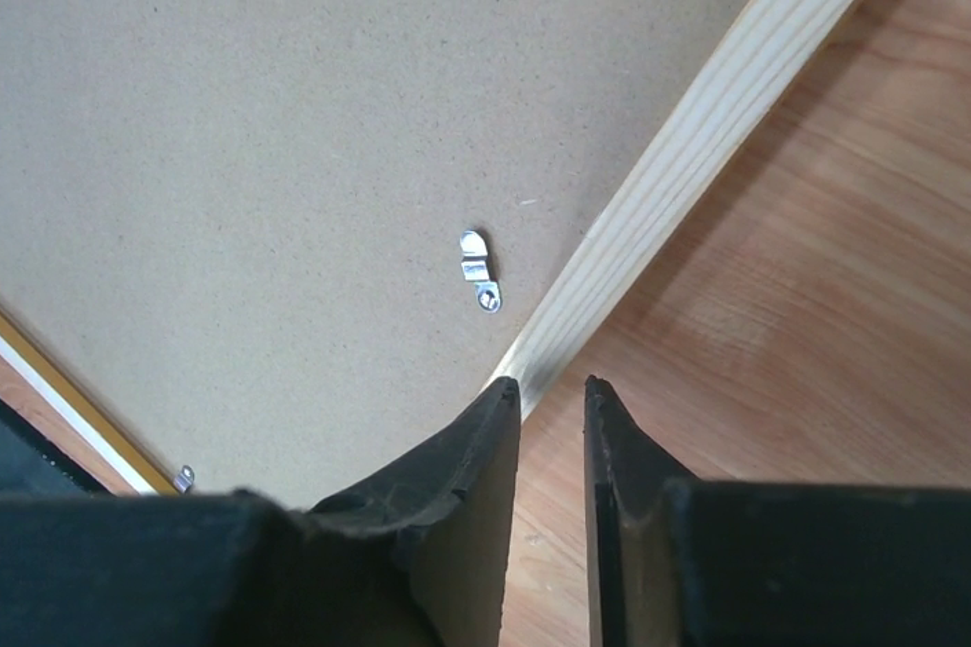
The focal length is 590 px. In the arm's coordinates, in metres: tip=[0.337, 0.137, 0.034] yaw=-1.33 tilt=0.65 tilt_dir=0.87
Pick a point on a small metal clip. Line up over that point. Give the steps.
Small metal clip: at (477, 267)
Spot straight below the gripper: (561, 376)
Offset right in the picture ≈ -0.029 m
Offset up in the picture ≈ 0.025 m
Picture right, in the arm's axes = (cos(yaw), sin(yaw)) = (cos(-1.33), sin(-1.33)) = (0.238, -0.971)
Picture up, in the arm's axes = (-sin(yaw), cos(yaw)) = (0.971, 0.238)
Move = offset right · picture right + offset up · picture up = -0.029 · (0.238, -0.971) + 0.025 · (0.971, 0.238) = (0.017, 0.034) m
Goal = tip + move = (0.337, 0.137) + (0.017, 0.034) = (0.354, 0.171) m
Distance to move = √(0.017² + 0.034²) = 0.038 m
Already lined up (within 0.02 m)? 0.038 ≥ 0.02, so no
